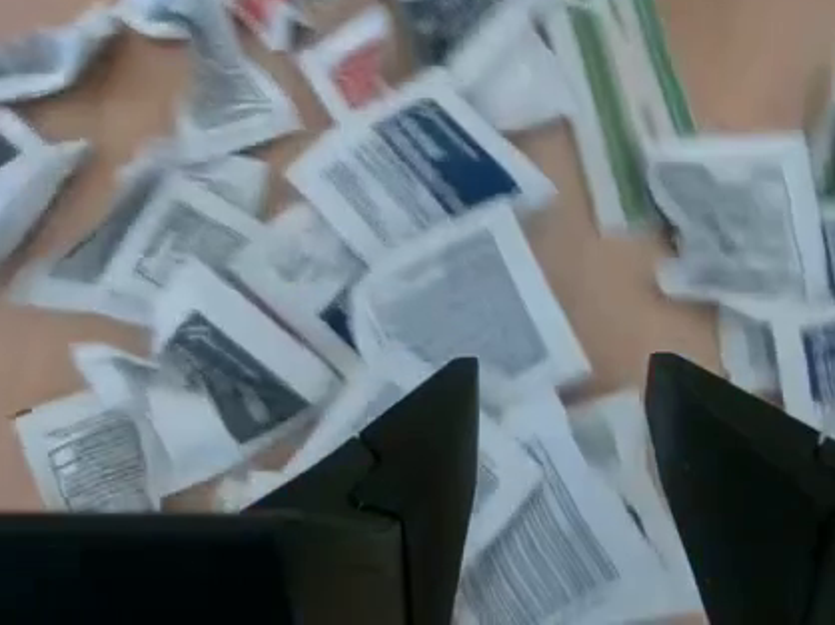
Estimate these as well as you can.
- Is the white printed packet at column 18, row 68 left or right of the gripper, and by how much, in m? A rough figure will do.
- It's 0.14 metres to the left.
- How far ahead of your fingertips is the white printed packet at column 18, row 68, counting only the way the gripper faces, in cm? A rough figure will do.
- Around 9 centimetres to go.
